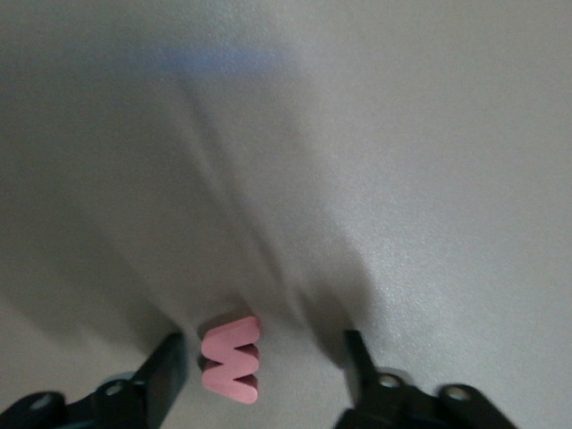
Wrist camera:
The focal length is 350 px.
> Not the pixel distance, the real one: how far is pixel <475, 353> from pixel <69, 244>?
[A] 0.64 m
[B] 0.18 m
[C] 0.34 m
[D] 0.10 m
[B]
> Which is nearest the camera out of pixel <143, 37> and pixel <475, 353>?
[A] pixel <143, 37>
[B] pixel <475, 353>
[A]
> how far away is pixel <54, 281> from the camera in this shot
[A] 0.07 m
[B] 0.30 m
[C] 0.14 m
[C]
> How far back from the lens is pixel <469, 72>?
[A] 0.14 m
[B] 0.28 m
[A]
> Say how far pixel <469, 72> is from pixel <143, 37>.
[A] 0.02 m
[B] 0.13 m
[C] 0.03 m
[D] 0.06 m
[B]
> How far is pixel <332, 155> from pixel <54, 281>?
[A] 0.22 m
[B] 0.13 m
[B]
